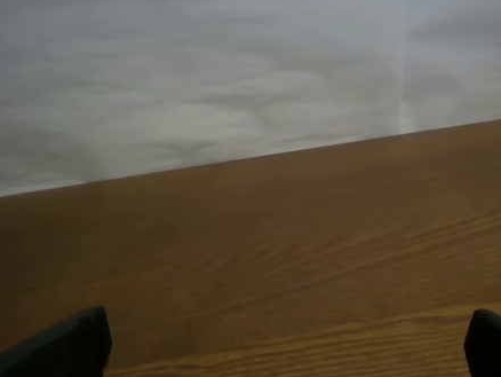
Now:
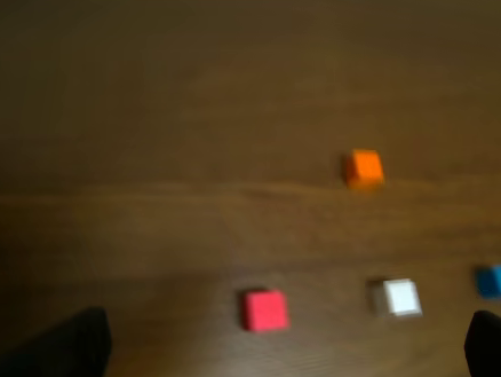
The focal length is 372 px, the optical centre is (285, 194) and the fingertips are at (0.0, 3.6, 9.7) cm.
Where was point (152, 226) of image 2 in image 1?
[333, 366]
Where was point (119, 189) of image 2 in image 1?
[294, 338]
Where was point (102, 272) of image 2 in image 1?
out of view
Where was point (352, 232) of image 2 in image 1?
out of view
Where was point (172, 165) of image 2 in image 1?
[338, 310]
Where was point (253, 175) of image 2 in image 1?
[421, 305]
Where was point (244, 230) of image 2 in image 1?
[432, 357]
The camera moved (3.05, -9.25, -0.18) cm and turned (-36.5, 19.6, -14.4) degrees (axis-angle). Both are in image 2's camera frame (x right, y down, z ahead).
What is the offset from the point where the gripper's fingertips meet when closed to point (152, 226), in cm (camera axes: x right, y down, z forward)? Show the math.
Match in image 1: (333, 366)
Lens distortion: small
Corrected for the turn = (333, 366) rotated by (36.5, -19.6, 14.4) degrees = (190, 108)
Shift in y = 108 − 226 = -118 px
Pixels from centre = 108 − 194 = -86 px
Depth = (focal length × move down − pixels from centre × move ahead) ÷ shift = (372 × (-9.25) − (-86) × (-0.18)) ÷ (-118) = (-3441 − 15.48) ÷ (-118) = -3456.48 ÷ (-118) = 29.3 cm
Right of the camera = (x − centre x) × depth ÷ focal length = (152 − 285) × 29.3 ÷ 372 = -10.5 cm
Down from the camera = (y − centre y) × depth ÷ focal length = (226 − 194) × 29.3 ÷ 372 = 2.5 cm
Offset = (right, down, depth) − fingertips = (-10.5, 2.5, 29.3) − (0.0, 3.6, 9.7) = (-10.5, -1.1, 19.6) cm
If I closed now, would that point be between the fingertips? no
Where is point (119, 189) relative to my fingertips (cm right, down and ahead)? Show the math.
Match in image 1: (294, 338)
Lens distortion: small
Corrected for the turn = (294, 338) rotated by (36.5, -19.6, 14.4) degrees = (154, 73)
Shift in y = 73 − 189 = -116 px
Pixels from centre = 73 − 194 = -121 px
Depth = (focal length × move down − pixels from centre × move ahead) ÷ shift = (372 × (-9.25) − (-121) × (-0.18)) ÷ (-116) = (-3441 − 21.78) ÷ (-116) = -3462.78 ÷ (-116) = 29.9 cm
Right of the camera = (x − centre x) × depth ÷ focal length = (119 − 285) × 29.9 ÷ 372 = -13.3 cm
Down from the camera = (y − centre y) × depth ÷ focal length = (189 − 194) × 29.9 ÷ 372 = -0.4 cm
Offset = (right, down, depth) − fingertips = (-13.3, -0.4, 29.9) − (0.0, 3.6, 9.7) = (-13.3, -4.0, 20.2) cm
If I closed now, would that point be between the fingertips? no
